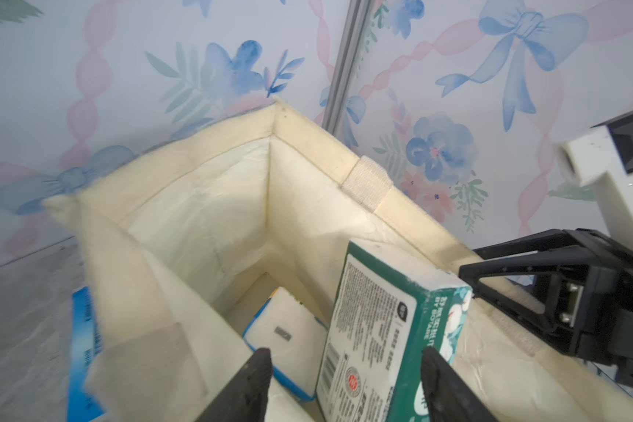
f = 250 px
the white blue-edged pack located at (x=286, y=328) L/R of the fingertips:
left
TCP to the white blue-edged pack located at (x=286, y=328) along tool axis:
0.115 metres
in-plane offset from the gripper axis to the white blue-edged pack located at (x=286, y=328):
left by 0.063 metres, down by 0.121 metres
